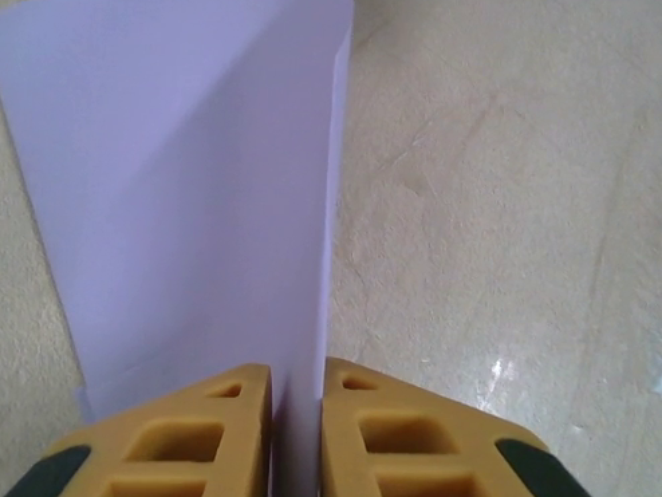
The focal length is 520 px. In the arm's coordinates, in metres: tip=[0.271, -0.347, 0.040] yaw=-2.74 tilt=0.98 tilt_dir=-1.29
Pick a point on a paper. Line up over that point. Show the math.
Paper: at (172, 99)
Going straight down, the gripper lands at: (269, 399)
Offset right in the picture ≈ -0.028 m
Offset up in the picture ≈ 0.072 m
Picture right, in the arm's axes = (cos(yaw), sin(yaw)) = (cos(-2.74), sin(-2.74)) = (-0.920, -0.391)
Picture up, in the arm's axes = (-sin(yaw), cos(yaw)) = (0.391, -0.920)
Move = offset right · picture right + offset up · picture up = -0.028 · (-0.920, -0.391) + 0.072 · (0.391, -0.920) = (0.054, -0.055) m
Target = tip + move = (0.271, -0.347) + (0.054, -0.055) = (0.325, -0.402) m
Length of the move = √(0.054² + (-0.055)²) = 0.077 m
Already lined up (within 0.02 m)? 0.077 ≥ 0.02, so no
